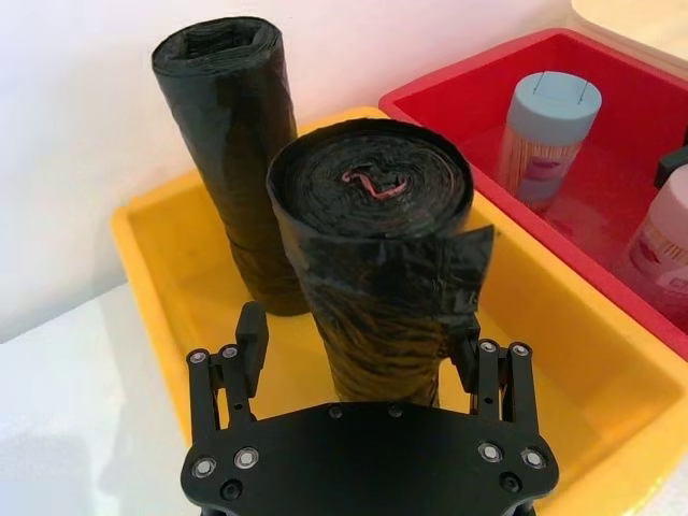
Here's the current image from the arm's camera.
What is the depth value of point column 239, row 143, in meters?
about 0.16 meters

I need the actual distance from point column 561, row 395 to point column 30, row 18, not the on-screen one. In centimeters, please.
about 30 centimeters

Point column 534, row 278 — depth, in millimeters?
about 201 millimeters

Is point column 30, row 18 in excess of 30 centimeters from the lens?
no

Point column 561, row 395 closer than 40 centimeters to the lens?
yes

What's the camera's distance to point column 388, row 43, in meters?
about 0.31 meters

